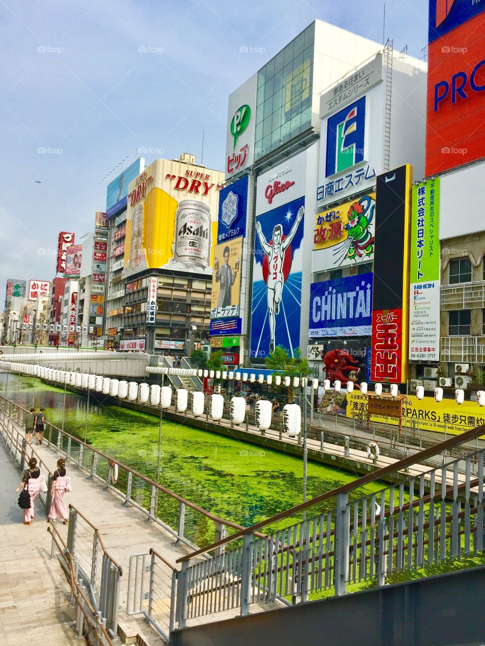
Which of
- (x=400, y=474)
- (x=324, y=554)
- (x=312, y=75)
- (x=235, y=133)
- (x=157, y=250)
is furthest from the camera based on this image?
(x=157, y=250)

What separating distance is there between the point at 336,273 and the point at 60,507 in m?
32.7

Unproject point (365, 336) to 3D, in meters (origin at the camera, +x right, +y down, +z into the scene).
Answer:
(8.34, 0.94, 34.81)

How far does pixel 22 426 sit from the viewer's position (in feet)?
73.7

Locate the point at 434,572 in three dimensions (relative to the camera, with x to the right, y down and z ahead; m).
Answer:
(2.41, 3.14, 6.45)

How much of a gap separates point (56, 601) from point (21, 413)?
1849 centimetres

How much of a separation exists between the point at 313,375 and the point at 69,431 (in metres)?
17.6

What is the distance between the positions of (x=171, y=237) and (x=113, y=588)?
73.4 metres

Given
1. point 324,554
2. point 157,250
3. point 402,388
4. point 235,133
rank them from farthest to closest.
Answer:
point 157,250 → point 235,133 → point 402,388 → point 324,554

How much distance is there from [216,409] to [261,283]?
30.8 meters

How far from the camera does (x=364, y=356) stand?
114ft

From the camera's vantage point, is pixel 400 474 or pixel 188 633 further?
pixel 400 474

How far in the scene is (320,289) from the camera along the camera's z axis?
130 ft

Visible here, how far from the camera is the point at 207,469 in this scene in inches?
842

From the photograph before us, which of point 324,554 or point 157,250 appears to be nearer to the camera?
point 324,554

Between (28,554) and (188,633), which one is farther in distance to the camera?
(28,554)

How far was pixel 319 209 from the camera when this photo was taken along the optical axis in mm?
42250

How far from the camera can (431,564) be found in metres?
3.26

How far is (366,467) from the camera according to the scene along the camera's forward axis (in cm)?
1933

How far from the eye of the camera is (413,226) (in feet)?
101

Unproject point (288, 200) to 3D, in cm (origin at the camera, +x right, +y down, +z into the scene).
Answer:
(414, -1113, 4644)

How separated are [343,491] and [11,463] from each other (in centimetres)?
1444

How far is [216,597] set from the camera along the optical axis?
5543mm
